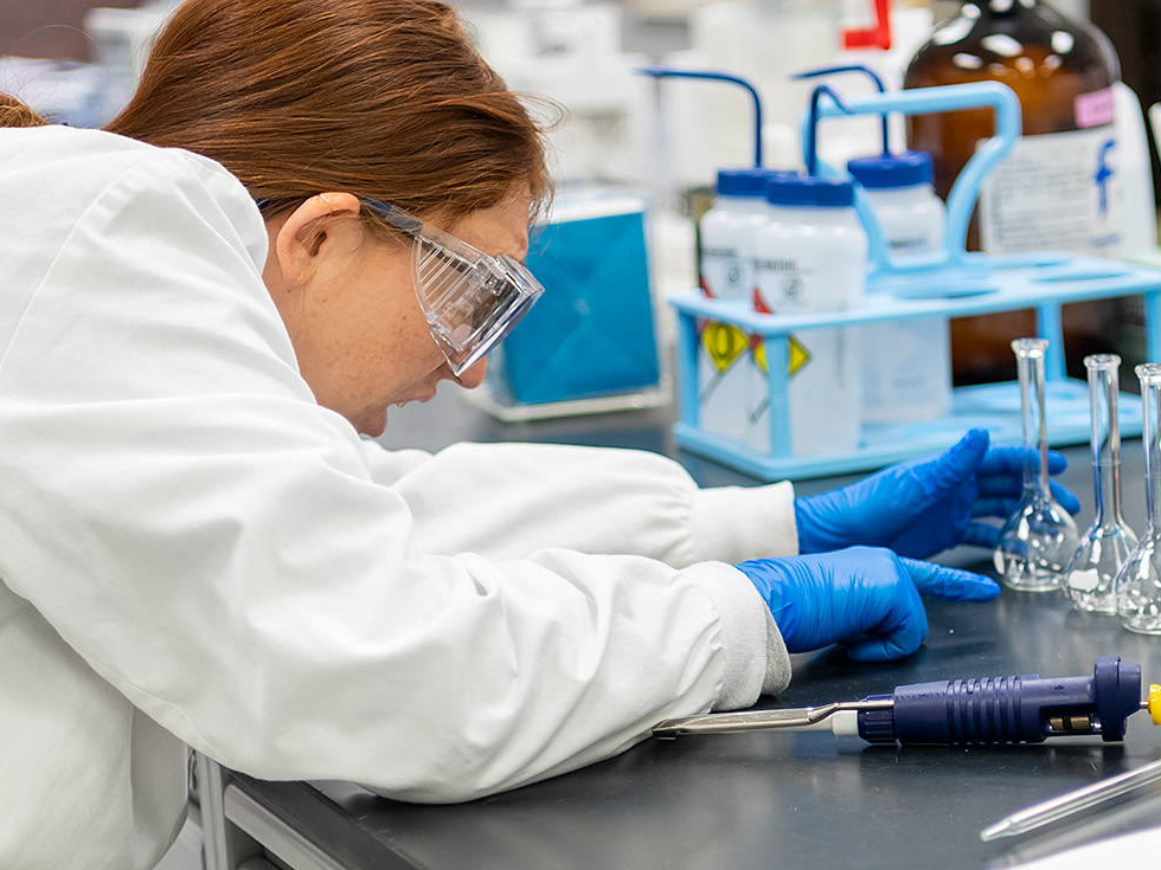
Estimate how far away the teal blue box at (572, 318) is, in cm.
196.2
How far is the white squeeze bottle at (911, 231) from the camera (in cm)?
172.8
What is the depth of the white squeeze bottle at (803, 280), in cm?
157.1
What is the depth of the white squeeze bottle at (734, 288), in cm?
164.9
